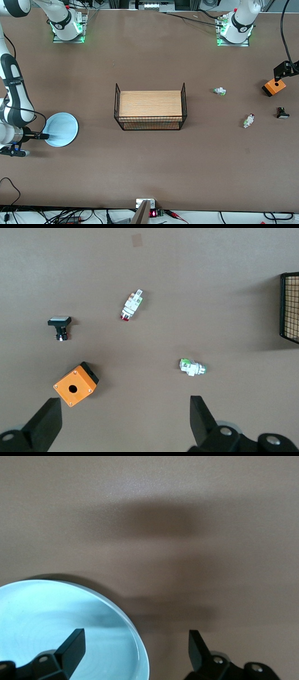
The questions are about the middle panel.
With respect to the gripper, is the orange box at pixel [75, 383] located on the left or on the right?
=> left
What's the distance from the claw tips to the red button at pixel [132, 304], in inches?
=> 14.6 in
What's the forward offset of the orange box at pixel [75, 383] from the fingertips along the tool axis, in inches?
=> 14.2 in
